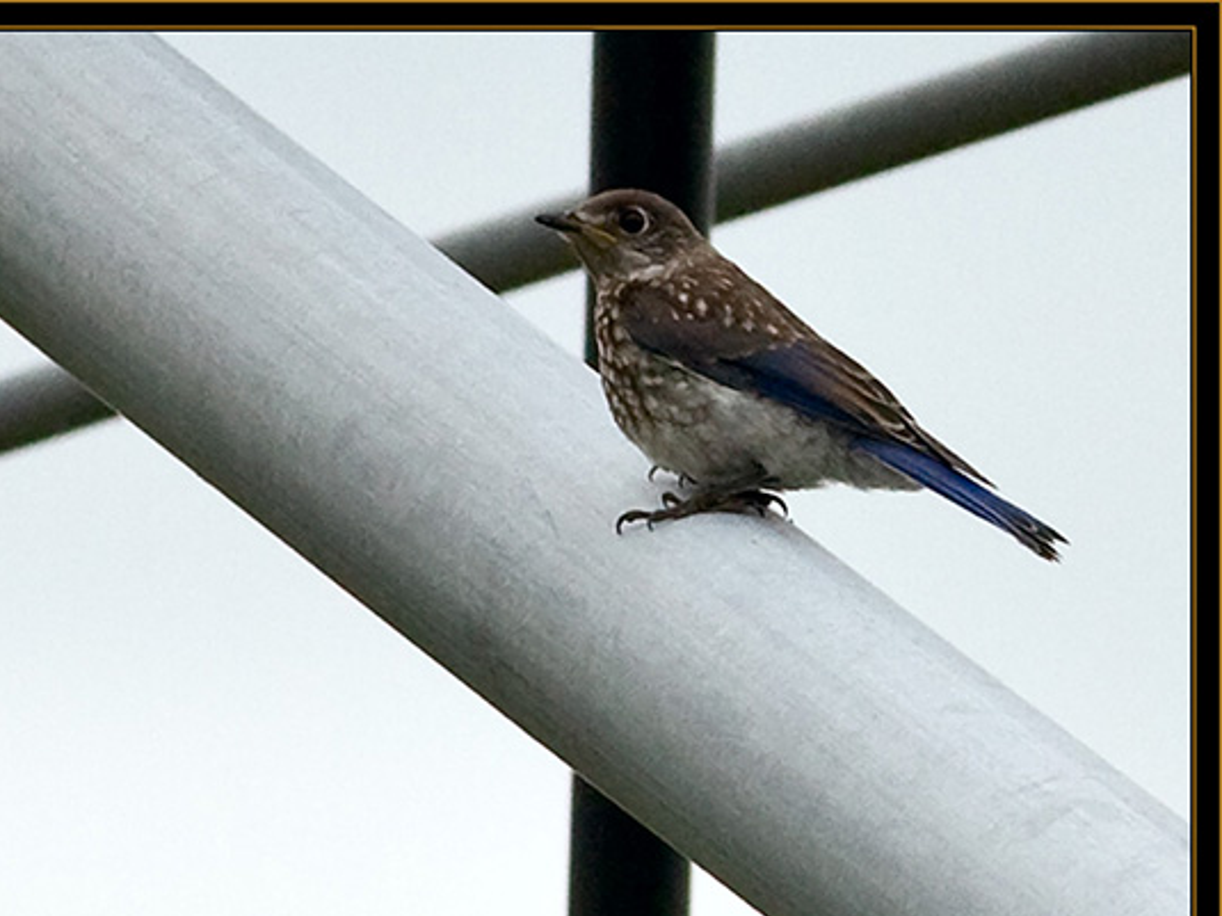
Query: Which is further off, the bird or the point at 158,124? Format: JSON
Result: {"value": "bird"}
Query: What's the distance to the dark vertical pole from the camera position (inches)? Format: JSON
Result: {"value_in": 41.6}
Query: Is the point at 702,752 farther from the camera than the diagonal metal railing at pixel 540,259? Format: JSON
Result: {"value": false}
